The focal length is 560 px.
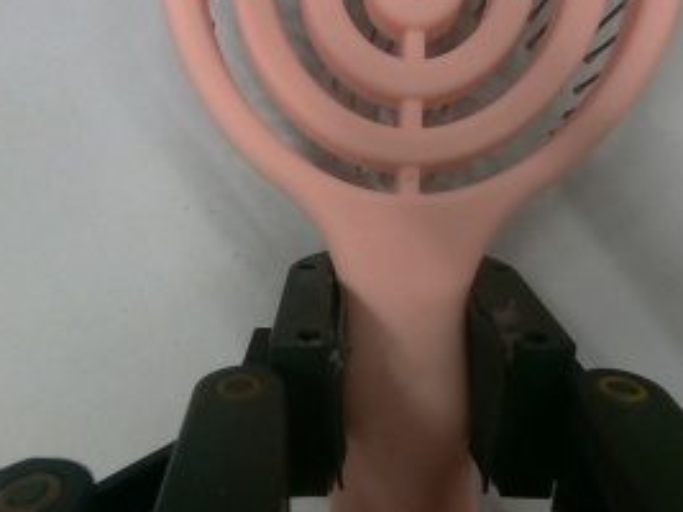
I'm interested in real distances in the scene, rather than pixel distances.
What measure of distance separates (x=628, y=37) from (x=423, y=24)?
25 millimetres

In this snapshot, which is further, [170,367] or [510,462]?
[170,367]

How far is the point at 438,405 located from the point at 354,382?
12 mm

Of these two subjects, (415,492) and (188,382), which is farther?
(188,382)

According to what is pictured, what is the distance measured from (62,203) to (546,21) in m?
0.09

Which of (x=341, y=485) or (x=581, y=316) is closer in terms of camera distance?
(x=341, y=485)

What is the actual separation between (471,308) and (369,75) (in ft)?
0.11

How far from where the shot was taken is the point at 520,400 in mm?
69

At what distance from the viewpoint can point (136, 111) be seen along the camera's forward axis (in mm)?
110

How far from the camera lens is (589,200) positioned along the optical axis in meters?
0.11

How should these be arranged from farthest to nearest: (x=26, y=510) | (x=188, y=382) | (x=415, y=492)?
(x=188, y=382) → (x=415, y=492) → (x=26, y=510)

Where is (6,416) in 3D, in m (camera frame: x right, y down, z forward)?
(-0.066, 0.031, 0.108)

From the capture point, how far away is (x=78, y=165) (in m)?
0.11

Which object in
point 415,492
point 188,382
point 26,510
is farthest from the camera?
point 188,382

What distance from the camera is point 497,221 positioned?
0.07m

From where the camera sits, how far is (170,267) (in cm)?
10.9

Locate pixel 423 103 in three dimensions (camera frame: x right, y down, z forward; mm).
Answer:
(11, -20, 73)

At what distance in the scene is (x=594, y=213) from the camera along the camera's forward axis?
0.11 metres

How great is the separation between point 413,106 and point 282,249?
0.05m

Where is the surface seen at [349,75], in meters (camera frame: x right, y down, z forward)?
(0.001, -0.023, 0.072)

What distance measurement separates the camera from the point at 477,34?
0.07m

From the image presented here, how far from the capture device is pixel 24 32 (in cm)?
11.0
